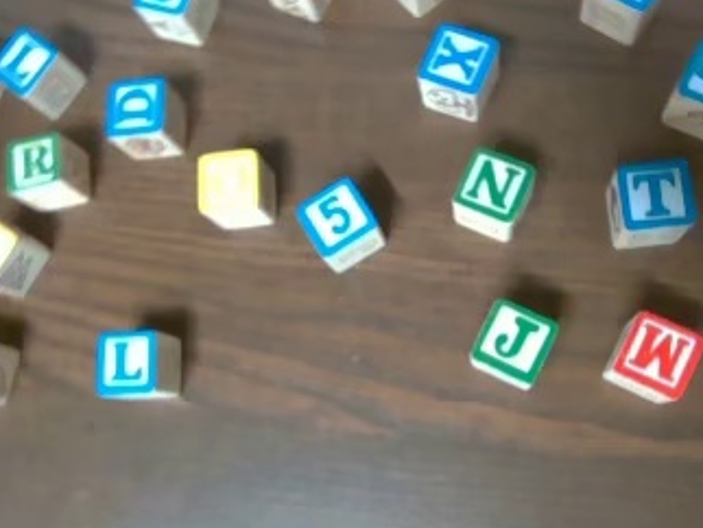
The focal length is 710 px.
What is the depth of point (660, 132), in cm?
34.5
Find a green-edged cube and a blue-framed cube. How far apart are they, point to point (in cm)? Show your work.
Green-edged cube: at (516, 339), depth ≈ 31.1 cm
Blue-framed cube: at (341, 230), depth ≈ 33.2 cm
Offset across the image ≈ 9.3 cm
Depth offset = 33.2 − 31.1 = 2.1 cm
Distance = √(offset across the image² + depth offset²) = √(9.3² + 2.1²) = 9.5 cm
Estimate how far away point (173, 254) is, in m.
0.378
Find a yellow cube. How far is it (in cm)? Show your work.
Location: (234, 175)
Opposite edges: (236, 151), (236, 228)
Apparent span = 228 − 151 = 77 px
Real span ≈ 3.8 cm
Distance = focal length × real span / apparent span = 710 × 3.8 / 77 = 35.0 cm
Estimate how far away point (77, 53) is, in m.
0.407
